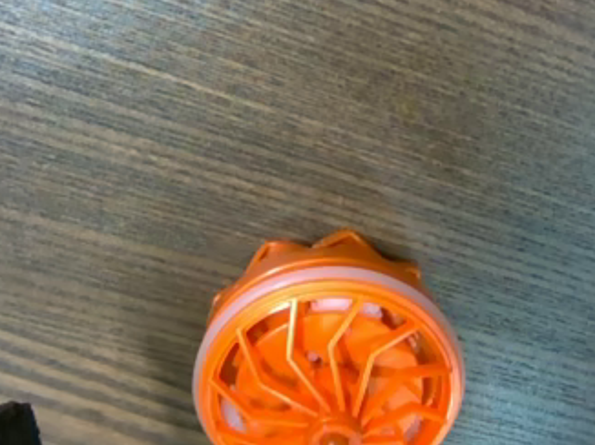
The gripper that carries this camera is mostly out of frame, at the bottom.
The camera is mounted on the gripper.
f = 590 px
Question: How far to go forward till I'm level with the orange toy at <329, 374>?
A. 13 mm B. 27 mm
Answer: A. 13 mm

